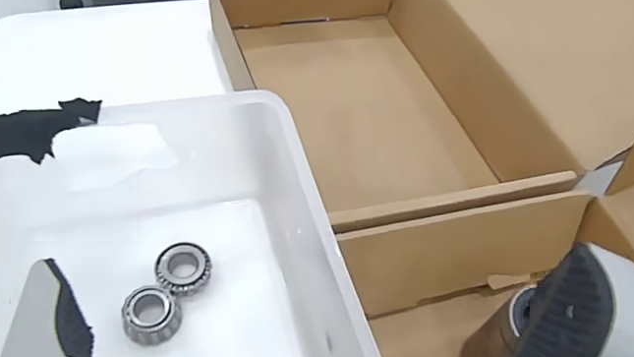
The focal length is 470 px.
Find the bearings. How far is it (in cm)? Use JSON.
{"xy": [150, 312], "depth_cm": 31.2}
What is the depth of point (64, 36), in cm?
46.7
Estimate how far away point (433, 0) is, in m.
0.464
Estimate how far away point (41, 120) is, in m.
0.276
